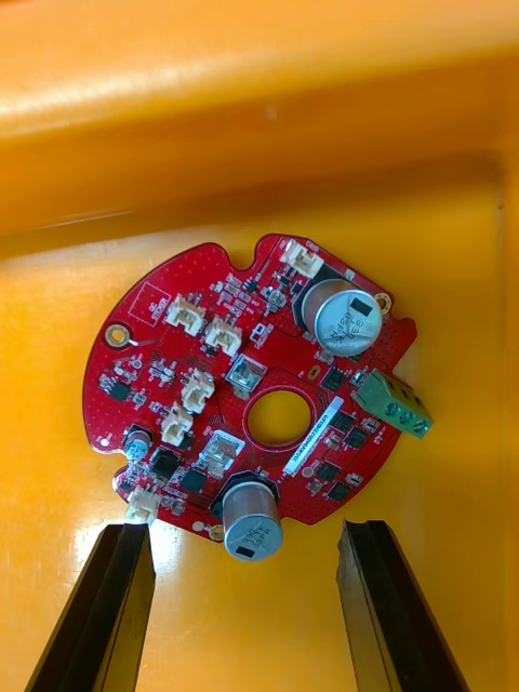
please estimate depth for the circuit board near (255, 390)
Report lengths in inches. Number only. 4.6
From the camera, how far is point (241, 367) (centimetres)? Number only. 11.2
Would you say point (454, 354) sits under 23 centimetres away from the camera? yes
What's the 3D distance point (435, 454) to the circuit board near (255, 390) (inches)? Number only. 2.4
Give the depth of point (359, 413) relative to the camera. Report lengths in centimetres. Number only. 12.5
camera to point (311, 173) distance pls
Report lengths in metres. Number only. 0.110
